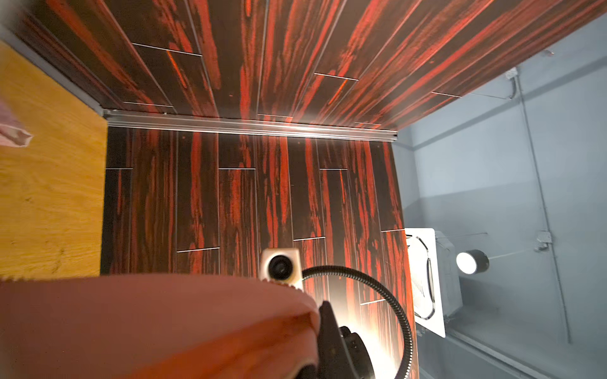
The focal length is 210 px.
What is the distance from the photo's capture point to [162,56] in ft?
1.31

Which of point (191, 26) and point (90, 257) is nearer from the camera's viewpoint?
point (191, 26)

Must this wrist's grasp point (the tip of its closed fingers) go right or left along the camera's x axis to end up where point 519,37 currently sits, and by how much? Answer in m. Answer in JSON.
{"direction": "right", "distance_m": 0.392}

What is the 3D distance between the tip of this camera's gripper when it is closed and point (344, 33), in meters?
0.42

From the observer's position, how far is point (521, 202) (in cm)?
205.9

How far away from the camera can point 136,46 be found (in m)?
0.38

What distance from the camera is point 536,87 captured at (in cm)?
195.1

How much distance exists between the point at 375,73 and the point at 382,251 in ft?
1.83

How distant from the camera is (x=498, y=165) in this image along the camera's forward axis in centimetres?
224.5

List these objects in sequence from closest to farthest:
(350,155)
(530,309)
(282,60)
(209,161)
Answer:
(282,60), (209,161), (350,155), (530,309)

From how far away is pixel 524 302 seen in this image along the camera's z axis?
6.586 ft

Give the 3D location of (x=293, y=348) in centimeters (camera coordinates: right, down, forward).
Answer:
(-0.7, 5.2, 7.6)

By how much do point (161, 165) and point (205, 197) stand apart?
150 millimetres

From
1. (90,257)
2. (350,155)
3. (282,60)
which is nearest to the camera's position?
(282,60)

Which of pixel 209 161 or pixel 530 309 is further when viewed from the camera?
pixel 530 309

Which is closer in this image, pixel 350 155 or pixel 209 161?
pixel 209 161

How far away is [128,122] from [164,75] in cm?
24.0

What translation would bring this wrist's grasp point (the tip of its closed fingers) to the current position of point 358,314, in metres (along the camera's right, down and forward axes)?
(0.154, 0.336, 0.638)

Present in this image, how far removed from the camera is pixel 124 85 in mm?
481

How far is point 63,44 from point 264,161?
0.46 meters

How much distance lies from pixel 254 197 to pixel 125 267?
1.228 feet

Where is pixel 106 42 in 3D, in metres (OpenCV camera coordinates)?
(-0.357, -0.243, 0.368)

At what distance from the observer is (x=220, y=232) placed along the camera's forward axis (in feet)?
2.10

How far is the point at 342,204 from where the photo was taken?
768 millimetres

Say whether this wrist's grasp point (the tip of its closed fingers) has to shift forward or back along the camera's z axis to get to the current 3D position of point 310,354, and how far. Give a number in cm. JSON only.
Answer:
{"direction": "back", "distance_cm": 2.0}

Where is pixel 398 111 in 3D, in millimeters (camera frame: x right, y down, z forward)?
(272, -245, 681)

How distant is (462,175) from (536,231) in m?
0.86
